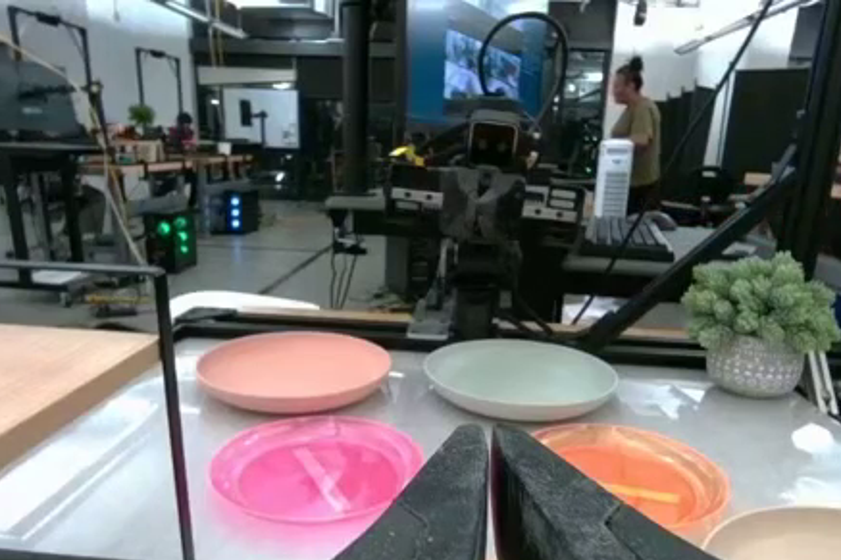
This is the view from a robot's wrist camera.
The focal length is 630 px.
the translucent pink plate at (322, 468) distance from fingertips: 39 cm
